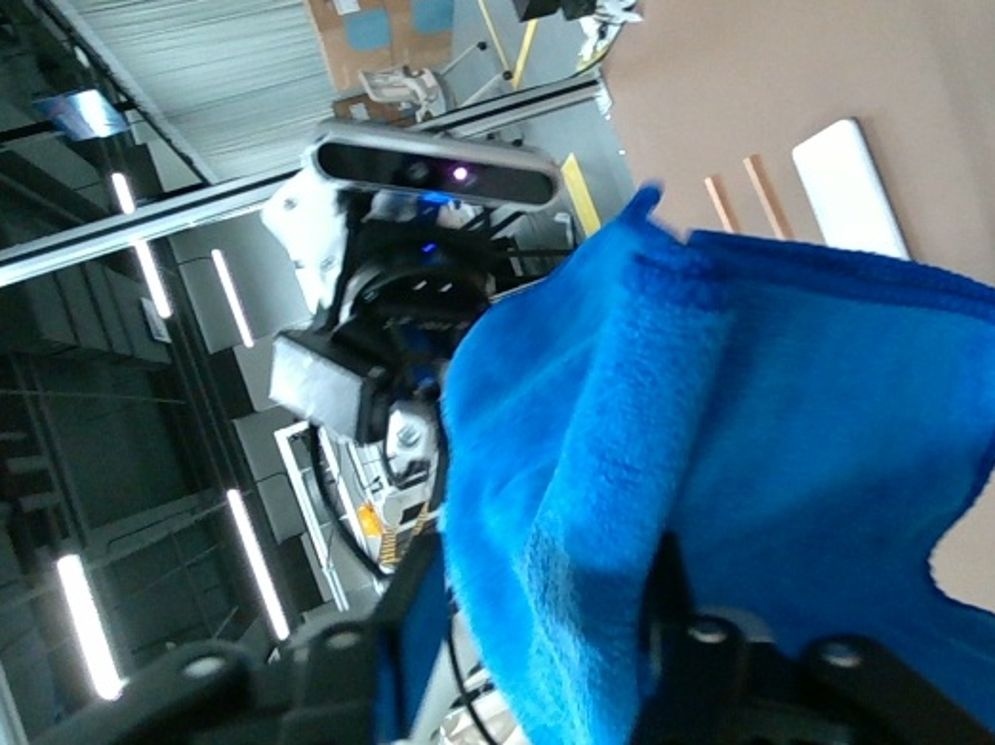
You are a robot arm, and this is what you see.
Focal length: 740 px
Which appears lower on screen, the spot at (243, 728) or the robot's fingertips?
The spot at (243, 728)

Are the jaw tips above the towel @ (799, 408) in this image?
No

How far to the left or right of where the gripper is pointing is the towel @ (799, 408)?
Right 5.4 cm

